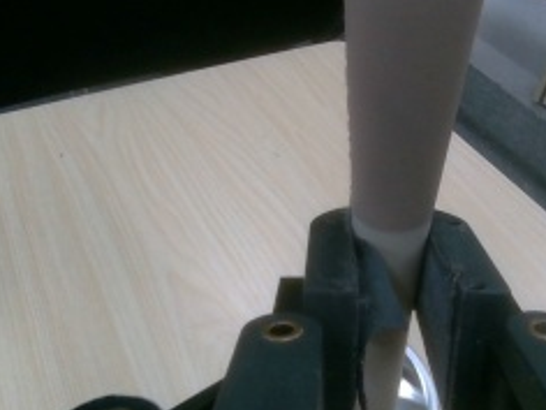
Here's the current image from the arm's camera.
Work out which of the surface at [271, 170] and the surface at [394, 348] is closer to the camera.
The surface at [394, 348]
I'd like the distance from the camera to the surface at [445, 103].
Approximately 6.6 centimeters
30 centimeters — is the surface at [49, 295] closer than that to the camera?
No
Tell me the distance from the viewpoint to the surface at [329, 286].
Approximately 7.5 centimeters
